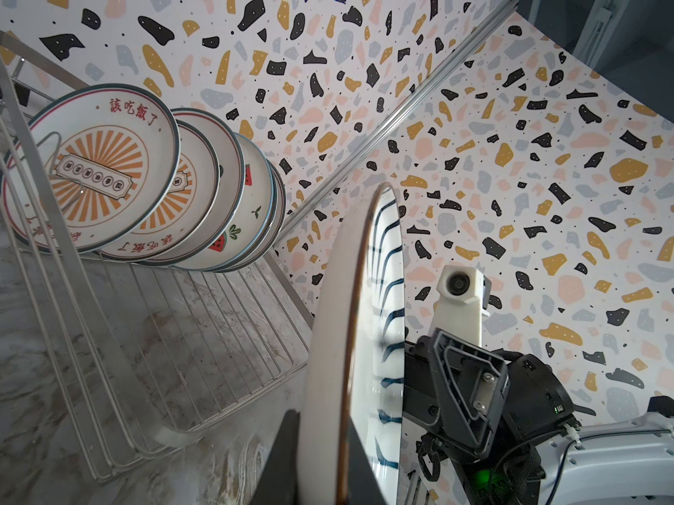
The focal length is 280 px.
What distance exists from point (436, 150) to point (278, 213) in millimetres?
622

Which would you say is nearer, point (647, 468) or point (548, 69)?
point (647, 468)

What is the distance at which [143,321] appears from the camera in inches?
12.42

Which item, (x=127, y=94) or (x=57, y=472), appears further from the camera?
(x=127, y=94)

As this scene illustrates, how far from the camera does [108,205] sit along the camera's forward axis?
0.262 meters

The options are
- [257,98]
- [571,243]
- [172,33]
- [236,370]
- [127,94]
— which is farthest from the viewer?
[571,243]

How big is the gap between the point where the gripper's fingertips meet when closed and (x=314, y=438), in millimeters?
32

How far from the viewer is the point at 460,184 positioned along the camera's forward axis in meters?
0.837

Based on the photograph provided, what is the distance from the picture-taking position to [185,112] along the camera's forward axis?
363 mm

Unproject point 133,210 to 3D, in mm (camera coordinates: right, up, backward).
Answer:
(-196, 37, -260)

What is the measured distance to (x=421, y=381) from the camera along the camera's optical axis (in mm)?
245

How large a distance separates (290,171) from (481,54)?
636mm

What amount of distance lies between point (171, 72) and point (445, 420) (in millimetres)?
614

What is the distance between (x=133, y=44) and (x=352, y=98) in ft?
1.633

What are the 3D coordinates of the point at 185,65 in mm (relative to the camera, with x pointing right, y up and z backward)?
(-268, 306, -492)

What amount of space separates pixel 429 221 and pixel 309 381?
0.824 metres

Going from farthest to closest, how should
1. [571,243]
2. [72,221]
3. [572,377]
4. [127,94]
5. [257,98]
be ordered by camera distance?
[571,243] > [572,377] > [257,98] > [127,94] > [72,221]

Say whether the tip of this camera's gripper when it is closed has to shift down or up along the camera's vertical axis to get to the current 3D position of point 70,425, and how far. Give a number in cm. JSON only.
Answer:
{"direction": "down", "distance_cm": 7.1}

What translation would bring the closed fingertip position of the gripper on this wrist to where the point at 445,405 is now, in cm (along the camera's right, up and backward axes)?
(8.0, -4.1, -10.1)

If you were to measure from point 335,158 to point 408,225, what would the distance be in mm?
294

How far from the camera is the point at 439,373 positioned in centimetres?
18.8

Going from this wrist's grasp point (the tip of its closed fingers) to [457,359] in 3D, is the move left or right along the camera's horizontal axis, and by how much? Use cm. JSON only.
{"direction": "right", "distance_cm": 9.7}

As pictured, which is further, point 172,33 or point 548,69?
point 548,69

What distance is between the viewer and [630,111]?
0.762 meters

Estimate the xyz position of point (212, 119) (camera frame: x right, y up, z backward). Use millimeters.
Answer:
(-163, 160, -362)

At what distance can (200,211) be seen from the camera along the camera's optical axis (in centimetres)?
32.1

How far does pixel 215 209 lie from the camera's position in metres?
0.330
